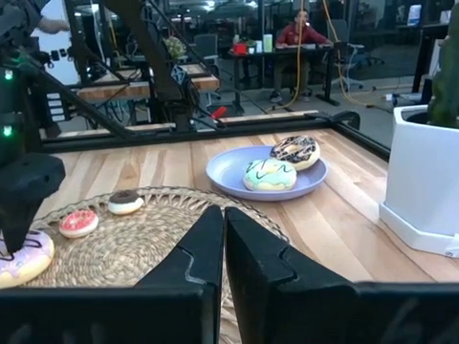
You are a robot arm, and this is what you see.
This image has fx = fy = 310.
- If the tiny red donut near (x=79, y=224) is tapped gently on its right side as the camera sees it, so it shifts a bit, are the white-green donut near (x=271, y=175) and the tiny red donut near (x=79, y=224) closer together or further apart afterwards?
- Further apart.
- Along the image's horizontal, which way should someone push the white-green donut near (x=271, y=175) to move it toward the tiny red donut near (x=79, y=224), left or right?
- Left.
